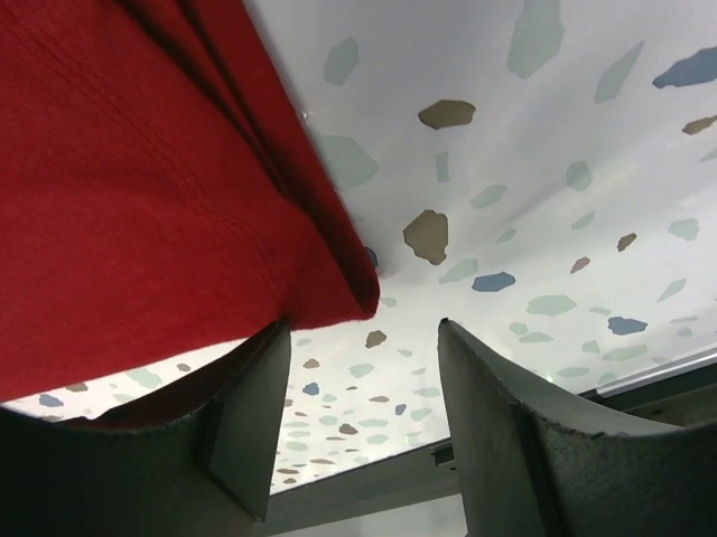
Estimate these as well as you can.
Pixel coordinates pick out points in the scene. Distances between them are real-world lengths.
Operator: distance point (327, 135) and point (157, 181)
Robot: About 4.8 centimetres apart.
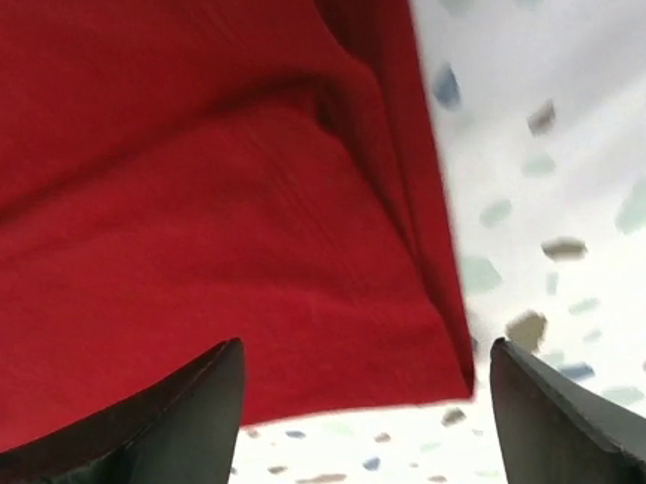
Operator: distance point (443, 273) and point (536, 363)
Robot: About 7.8 centimetres apart.
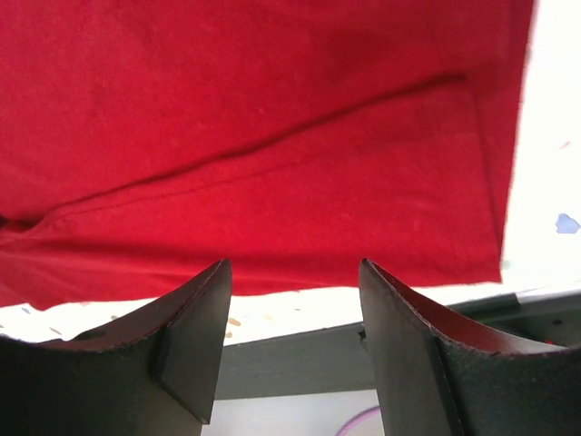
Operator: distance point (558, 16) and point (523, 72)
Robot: About 2.3 centimetres apart.
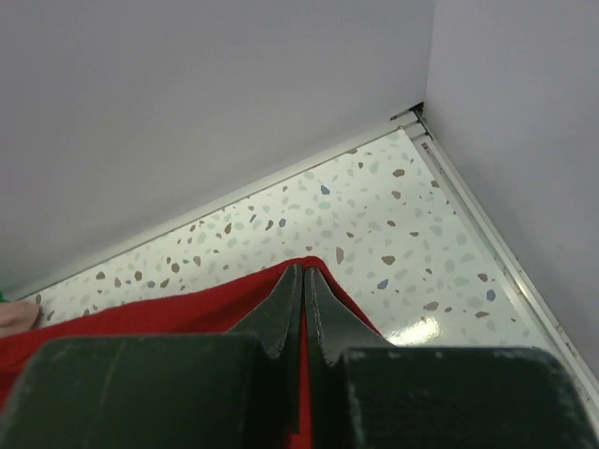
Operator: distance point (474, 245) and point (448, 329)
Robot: About 12.9 centimetres apart.
